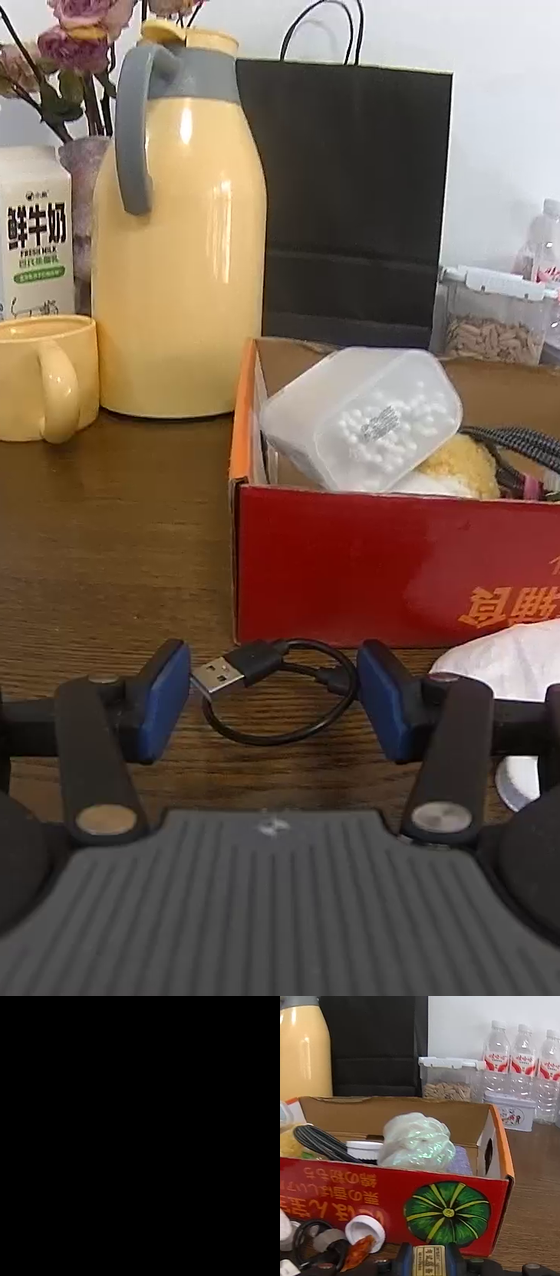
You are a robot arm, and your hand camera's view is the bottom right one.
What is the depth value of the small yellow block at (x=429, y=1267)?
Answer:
~0.107 metres
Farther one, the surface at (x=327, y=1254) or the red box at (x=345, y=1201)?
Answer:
the red box at (x=345, y=1201)
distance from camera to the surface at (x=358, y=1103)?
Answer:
~0.399 metres
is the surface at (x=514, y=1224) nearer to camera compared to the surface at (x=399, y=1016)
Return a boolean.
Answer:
true
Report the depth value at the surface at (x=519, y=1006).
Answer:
~0.527 metres
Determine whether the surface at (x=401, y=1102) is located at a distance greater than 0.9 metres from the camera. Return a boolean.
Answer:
false
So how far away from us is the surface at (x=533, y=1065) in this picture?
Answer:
~0.520 metres
